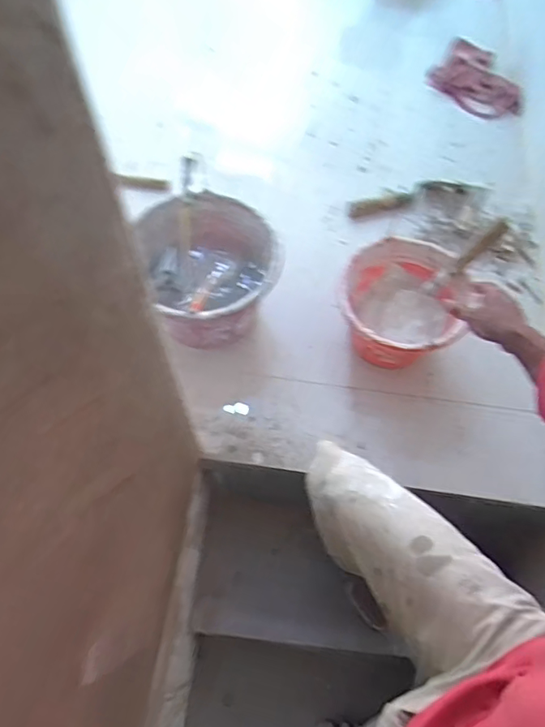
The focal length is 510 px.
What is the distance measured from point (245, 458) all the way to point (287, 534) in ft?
0.84

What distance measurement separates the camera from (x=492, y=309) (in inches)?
27.77

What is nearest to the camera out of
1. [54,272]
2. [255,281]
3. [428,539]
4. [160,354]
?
[54,272]

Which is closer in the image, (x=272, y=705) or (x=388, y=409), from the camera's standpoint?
(x=388, y=409)

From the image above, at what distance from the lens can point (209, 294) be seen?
95.8 cm

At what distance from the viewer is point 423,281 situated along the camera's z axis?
3.374 ft

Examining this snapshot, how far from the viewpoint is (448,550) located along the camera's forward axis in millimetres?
598

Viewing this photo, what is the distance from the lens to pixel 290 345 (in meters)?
1.01

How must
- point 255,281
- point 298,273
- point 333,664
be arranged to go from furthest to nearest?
1. point 333,664
2. point 298,273
3. point 255,281

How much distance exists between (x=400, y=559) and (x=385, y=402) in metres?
0.41

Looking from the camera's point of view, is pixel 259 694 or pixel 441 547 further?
pixel 259 694

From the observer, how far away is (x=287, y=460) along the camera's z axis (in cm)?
93.6

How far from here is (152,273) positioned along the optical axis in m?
0.89

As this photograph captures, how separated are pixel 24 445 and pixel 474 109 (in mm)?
1564

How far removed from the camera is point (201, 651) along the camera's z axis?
1240 millimetres

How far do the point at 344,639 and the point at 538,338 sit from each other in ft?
2.39

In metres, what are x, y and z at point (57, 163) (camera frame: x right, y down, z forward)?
(-0.118, -0.110, 0.281)

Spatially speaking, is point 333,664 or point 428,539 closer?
point 428,539

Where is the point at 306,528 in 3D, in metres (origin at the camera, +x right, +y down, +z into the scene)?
(0.072, 0.353, 1.097)

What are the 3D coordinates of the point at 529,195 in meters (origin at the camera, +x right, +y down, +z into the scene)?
(0.669, -0.439, 1.335)

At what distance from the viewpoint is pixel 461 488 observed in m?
0.92

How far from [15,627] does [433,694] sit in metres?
0.43

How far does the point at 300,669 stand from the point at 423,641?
80.6cm
